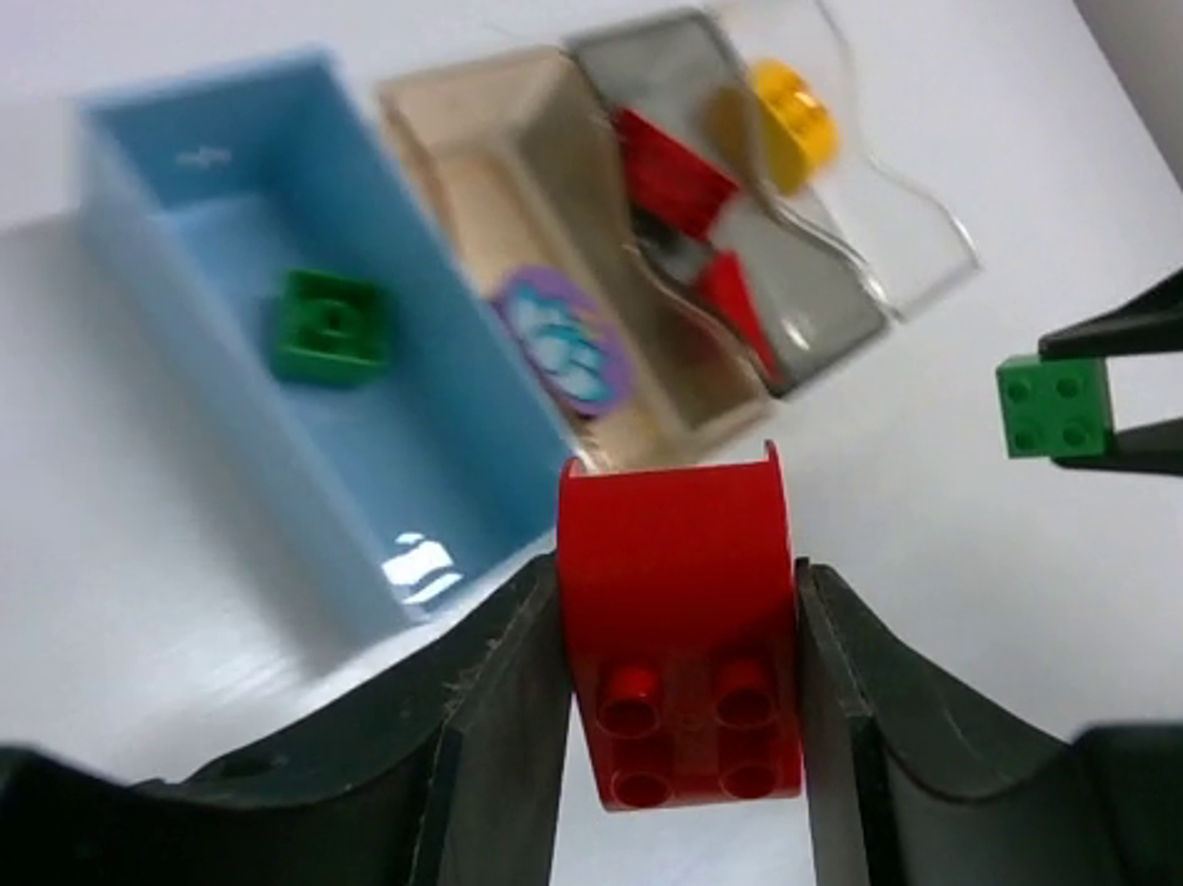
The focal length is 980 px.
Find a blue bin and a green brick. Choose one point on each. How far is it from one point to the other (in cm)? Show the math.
Blue bin: pixel (233, 178), depth ≈ 33.1 cm
Green brick: pixel (1054, 398), depth ≈ 31.4 cm
Offset across the image ≈ 28.4 cm
Depth offset = 33.1 − 31.4 = 1.7 cm
Total distance = √(offset across the image² + depth offset²) = √(28.4² + 1.7²) = 28.5 cm
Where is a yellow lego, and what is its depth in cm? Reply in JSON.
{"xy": [799, 128], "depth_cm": 46.4}
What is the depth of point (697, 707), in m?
0.140
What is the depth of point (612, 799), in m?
0.150
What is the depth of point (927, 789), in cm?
6.1
